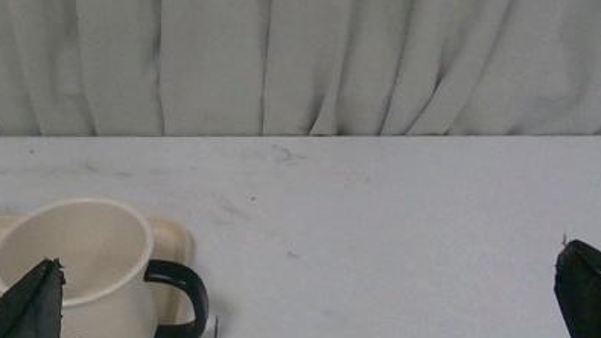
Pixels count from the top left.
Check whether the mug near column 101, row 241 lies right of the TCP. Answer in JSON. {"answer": false}
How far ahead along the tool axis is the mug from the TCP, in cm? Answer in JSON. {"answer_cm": 24.5}
